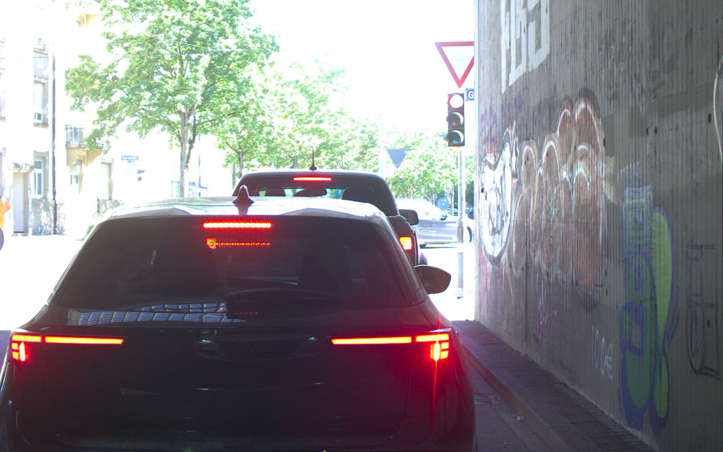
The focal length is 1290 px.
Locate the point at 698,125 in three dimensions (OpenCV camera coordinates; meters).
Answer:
(1.75, -0.49, 6.65)

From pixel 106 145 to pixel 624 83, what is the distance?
2010 inches

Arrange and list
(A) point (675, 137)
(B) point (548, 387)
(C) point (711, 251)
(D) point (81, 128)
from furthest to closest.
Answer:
(D) point (81, 128) > (B) point (548, 387) > (A) point (675, 137) > (C) point (711, 251)

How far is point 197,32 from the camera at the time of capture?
53575mm

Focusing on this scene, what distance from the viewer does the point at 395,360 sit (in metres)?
4.37

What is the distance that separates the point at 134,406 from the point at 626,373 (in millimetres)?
4772

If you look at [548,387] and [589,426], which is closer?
[589,426]

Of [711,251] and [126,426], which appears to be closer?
[126,426]

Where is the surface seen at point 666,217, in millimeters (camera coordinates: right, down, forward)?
(1729, -22, 7255)

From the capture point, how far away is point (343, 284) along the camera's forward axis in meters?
4.61

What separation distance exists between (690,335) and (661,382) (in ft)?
2.20

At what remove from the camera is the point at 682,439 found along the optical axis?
6944 mm

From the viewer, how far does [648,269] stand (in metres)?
7.60

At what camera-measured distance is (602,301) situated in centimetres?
904

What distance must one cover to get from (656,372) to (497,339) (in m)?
6.20

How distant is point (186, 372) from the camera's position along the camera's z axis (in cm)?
426

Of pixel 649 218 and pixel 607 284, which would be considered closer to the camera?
pixel 649 218

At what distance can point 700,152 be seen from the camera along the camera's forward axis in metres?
6.49

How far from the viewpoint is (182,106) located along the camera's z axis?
191ft

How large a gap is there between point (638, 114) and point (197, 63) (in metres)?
50.4

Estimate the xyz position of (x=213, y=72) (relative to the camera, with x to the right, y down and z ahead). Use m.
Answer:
(-6.14, -6.24, 54.34)

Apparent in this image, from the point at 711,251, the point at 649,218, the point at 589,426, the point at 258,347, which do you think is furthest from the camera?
the point at 589,426

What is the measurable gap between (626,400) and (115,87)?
49006mm
